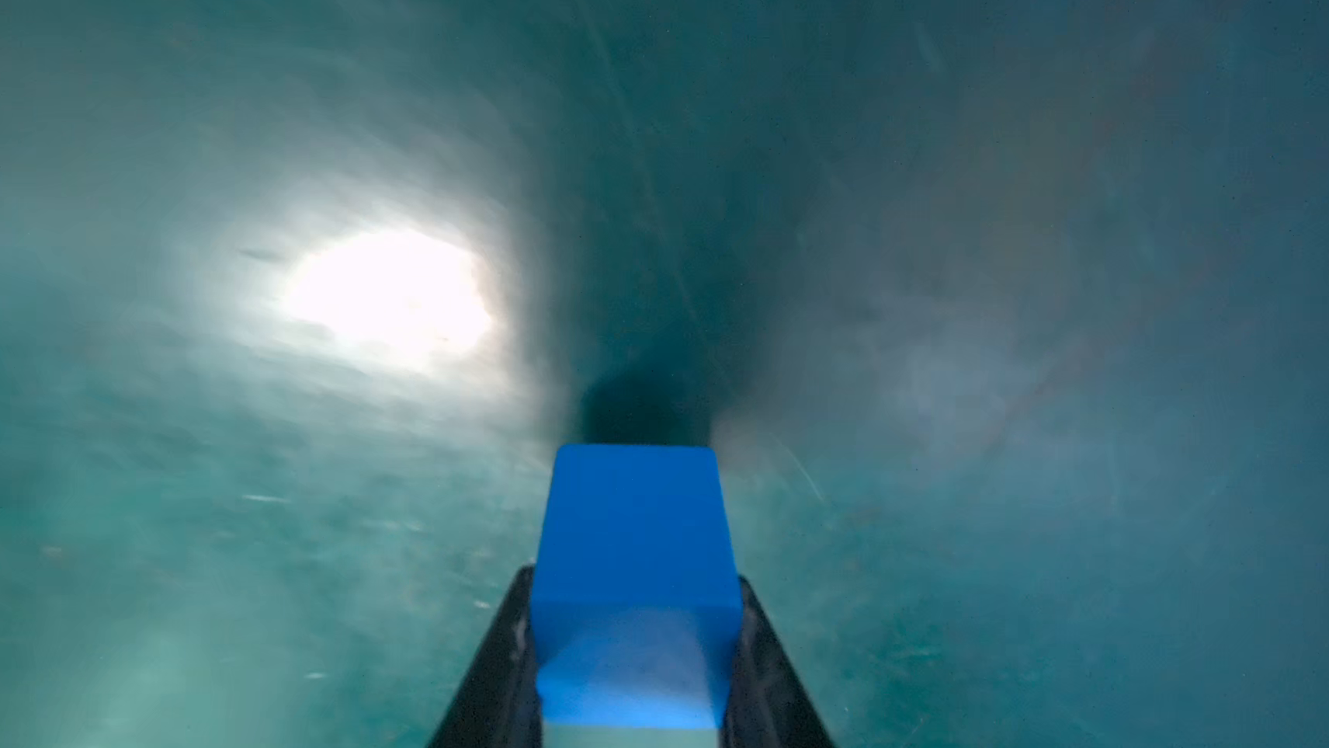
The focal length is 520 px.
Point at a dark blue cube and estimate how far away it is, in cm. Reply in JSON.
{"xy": [636, 593], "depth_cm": 6.9}
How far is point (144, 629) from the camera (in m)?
0.131
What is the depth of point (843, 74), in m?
0.082
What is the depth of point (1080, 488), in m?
0.118
